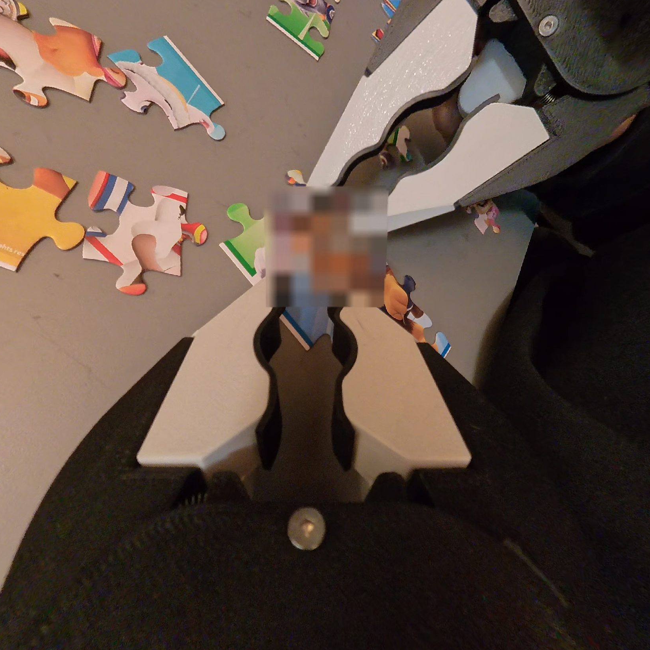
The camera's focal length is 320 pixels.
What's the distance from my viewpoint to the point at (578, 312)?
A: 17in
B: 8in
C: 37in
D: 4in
B
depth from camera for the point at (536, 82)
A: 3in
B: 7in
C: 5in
C
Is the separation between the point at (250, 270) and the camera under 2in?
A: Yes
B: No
B
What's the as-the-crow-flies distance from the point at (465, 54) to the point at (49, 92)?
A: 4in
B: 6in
B
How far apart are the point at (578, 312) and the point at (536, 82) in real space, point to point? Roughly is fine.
6in
